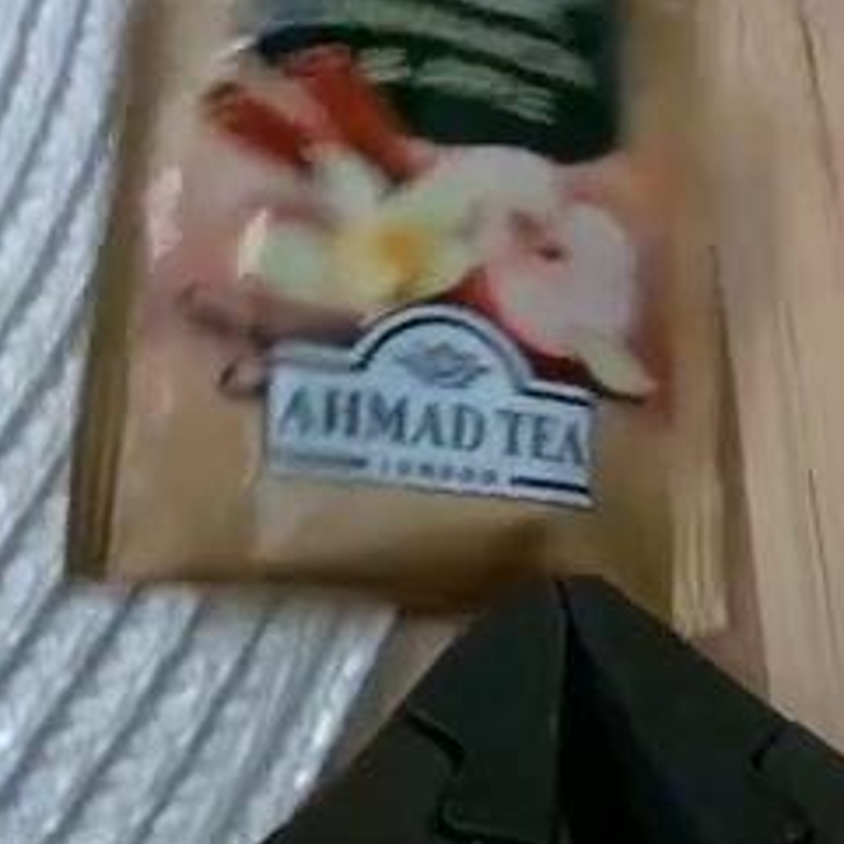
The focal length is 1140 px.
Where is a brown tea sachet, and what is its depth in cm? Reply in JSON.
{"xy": [404, 393], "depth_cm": 10.7}
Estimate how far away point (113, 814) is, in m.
0.093
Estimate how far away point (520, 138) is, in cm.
11.9
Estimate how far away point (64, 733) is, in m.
0.095
